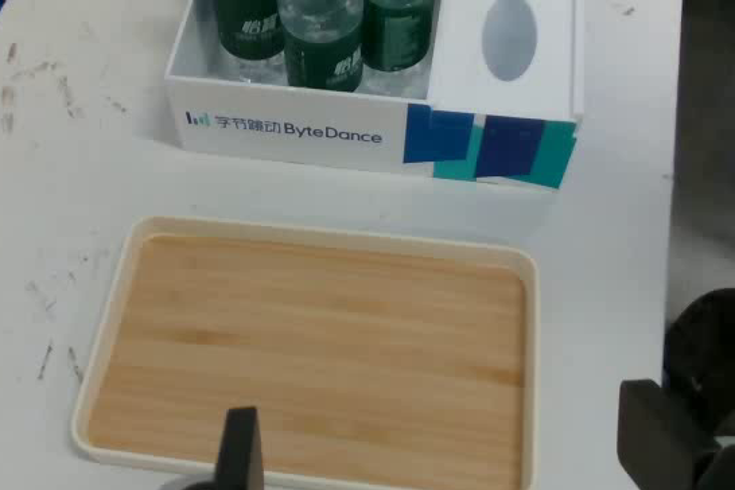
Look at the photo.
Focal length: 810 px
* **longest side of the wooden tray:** 29.9 cm
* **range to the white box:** 60.4 cm
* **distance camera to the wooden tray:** 56.2 cm
